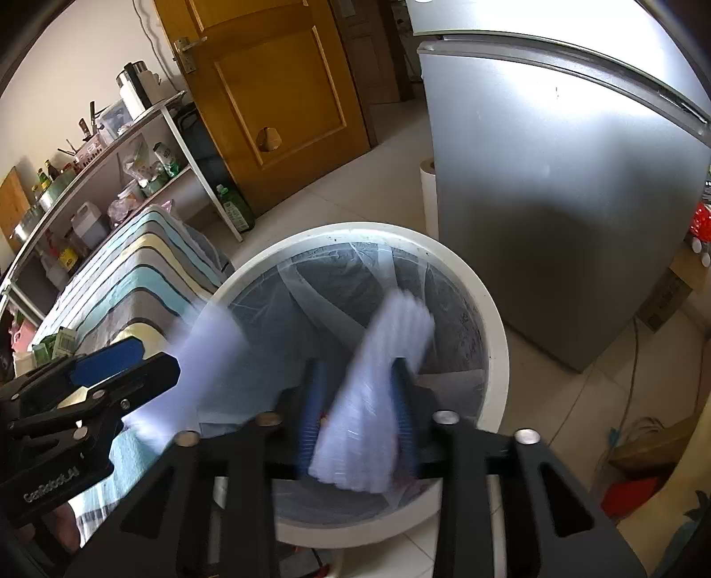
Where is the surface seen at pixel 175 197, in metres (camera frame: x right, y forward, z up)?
(-0.880, 1.078, 0.505)

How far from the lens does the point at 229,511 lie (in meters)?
0.04

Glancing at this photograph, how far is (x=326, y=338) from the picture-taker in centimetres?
31.2

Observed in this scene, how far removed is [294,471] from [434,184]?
0.75 metres

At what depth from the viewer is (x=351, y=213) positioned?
1.06m

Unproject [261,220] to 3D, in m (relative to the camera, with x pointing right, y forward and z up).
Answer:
(-0.435, 1.207, 0.374)

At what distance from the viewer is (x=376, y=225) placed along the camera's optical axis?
22.4 cm

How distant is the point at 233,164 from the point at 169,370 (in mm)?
1187

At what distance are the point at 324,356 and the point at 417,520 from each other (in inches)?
9.24

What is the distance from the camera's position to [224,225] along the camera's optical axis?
4.221 feet

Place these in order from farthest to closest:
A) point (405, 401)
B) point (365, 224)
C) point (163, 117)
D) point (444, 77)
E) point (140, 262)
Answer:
1. point (163, 117)
2. point (444, 77)
3. point (140, 262)
4. point (365, 224)
5. point (405, 401)

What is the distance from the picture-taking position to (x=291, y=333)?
288 mm

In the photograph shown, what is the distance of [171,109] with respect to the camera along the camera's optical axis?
2.840 ft

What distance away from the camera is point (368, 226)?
22.5 cm

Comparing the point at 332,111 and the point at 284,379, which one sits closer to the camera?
the point at 284,379

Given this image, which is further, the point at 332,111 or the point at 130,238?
the point at 332,111

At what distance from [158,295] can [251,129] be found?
3.497ft

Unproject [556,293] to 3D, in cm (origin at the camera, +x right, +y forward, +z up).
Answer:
(37.3, 40.3, 1.2)

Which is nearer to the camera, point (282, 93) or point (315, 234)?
point (315, 234)

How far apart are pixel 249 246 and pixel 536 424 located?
1.17m

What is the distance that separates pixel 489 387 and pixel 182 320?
0.981 feet

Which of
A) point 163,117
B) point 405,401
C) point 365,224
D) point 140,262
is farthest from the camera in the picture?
point 163,117

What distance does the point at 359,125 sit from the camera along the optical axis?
1.27m
